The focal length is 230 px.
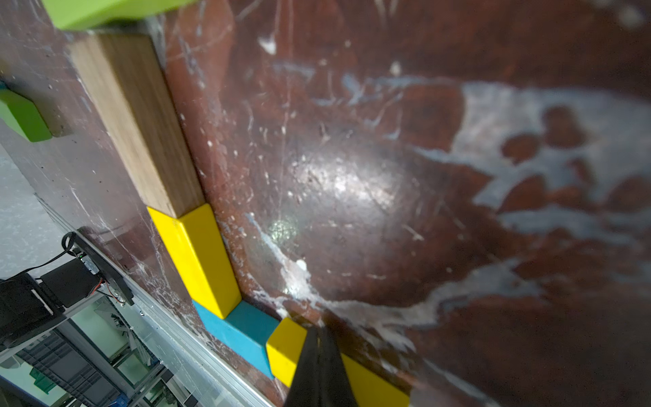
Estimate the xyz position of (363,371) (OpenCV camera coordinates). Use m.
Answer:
(0.019, 0.064, 0.094)

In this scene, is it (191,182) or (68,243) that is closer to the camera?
(191,182)

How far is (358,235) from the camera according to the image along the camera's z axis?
66 millimetres

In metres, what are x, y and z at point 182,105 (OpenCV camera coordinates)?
(-0.049, -0.034, 0.083)

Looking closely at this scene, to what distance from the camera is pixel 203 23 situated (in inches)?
2.45

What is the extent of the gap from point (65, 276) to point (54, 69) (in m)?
0.389

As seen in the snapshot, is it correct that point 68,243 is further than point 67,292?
Yes

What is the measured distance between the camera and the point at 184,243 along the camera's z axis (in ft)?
0.337

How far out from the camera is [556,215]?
40mm

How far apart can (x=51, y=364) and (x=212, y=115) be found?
8.153 ft

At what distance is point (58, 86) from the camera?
0.141m

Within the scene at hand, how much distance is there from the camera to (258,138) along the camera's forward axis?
0.231ft

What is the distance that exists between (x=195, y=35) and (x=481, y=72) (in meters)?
0.072

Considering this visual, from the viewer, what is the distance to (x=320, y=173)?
0.064 meters

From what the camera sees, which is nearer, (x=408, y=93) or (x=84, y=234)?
(x=408, y=93)

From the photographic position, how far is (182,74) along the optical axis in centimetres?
7.6

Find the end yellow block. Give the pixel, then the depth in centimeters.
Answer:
(285, 351), 9.9 centimeters

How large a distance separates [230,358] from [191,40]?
0.240m
